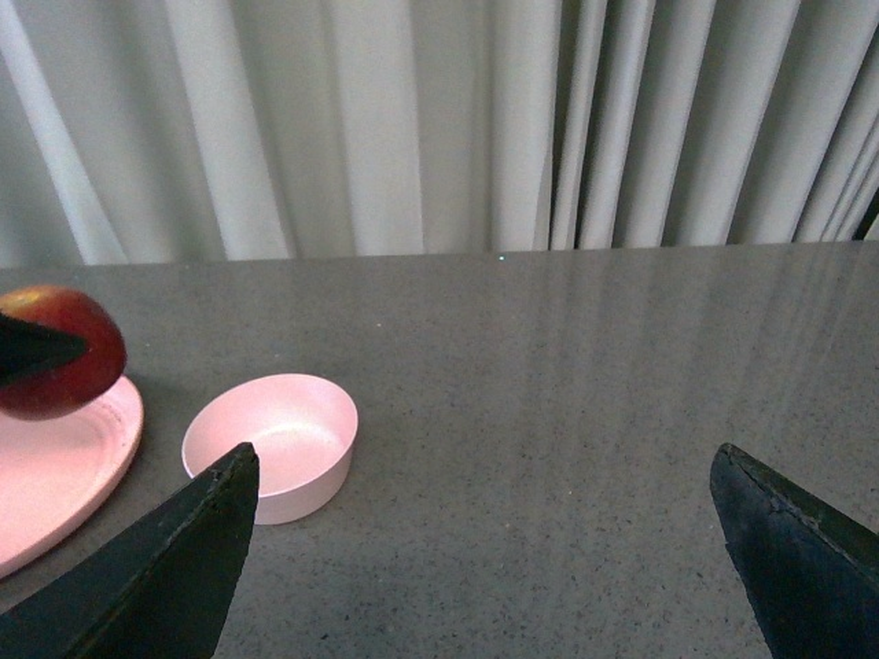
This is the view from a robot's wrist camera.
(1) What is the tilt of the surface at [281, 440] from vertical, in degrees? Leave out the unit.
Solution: 89
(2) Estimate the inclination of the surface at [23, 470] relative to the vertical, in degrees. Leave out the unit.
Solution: 90
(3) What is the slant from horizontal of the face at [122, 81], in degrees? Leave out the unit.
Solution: 85
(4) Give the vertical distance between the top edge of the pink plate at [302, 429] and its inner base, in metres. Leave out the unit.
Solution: 0.04
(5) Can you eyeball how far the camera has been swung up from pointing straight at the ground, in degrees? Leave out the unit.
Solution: 58
